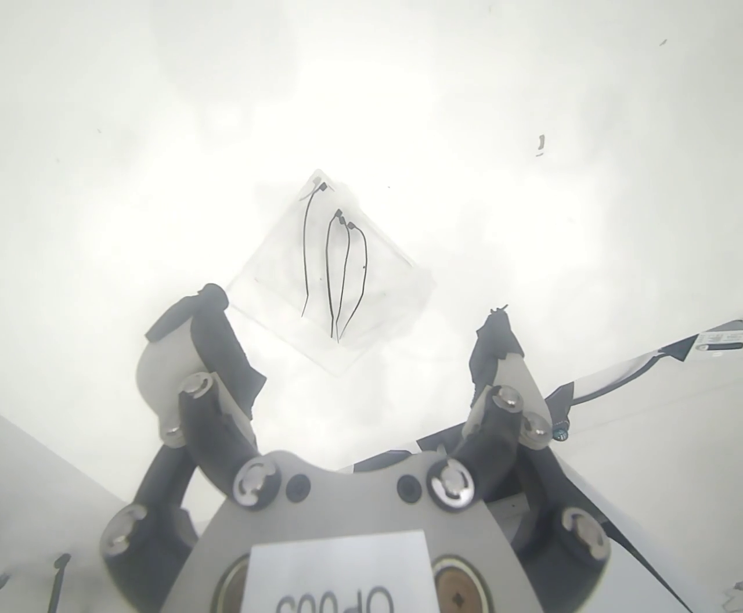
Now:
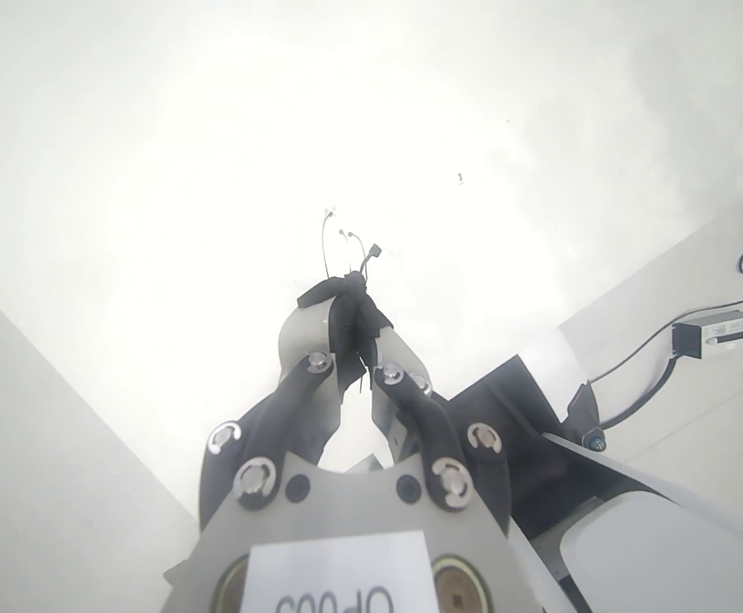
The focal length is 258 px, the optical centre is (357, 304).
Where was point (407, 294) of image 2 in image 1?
[413, 315]
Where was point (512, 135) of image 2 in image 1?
[656, 81]
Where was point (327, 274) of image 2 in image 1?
[303, 273]
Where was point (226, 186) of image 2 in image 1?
[131, 95]
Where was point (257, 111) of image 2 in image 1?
out of view
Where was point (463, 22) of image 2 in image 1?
out of view
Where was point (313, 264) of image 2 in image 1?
[282, 255]
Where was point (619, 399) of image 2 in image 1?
[590, 384]
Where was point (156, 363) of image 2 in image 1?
[59, 356]
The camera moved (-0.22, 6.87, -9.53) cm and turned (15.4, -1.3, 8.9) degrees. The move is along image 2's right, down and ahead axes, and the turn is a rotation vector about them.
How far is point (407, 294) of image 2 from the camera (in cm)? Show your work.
In image 1: (413, 315)
Lens distortion: small
With the camera's turn undone = (413, 315) rotated by (-15.4, 1.3, -8.9) degrees = (428, 377)
Disparity in y = 377 - 294 = 83 px
Pixels from centre = 377 - 304 = 73 px
Depth = (focal length * move down - pixels from centre * move ahead) / disparity = (258 * 6.87 - 73 * (-9.53)) / 83 = (1772.46 - (-695.69)) / 83 = 2468.15 / 83 = 29.7 cm
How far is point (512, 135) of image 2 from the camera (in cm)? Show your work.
In image 1: (656, 81)
Lens distortion: small
With the camera's turn undone = (656, 81) rotated by (-15.4, 1.3, -8.9) degrees = (586, 144)
Disparity in x = 586 - 512 = 74 px
Pixels from centre = 586 - 357 = 229 px
Depth = (focal length * move right - pixels from centre * move ahead) / disparity = (258 * (-0.22) - 229 * (-9.53)) / 74 = (-56.76 - (-2182.37)) / 74 = 2125.61 / 74 = 28.7 cm
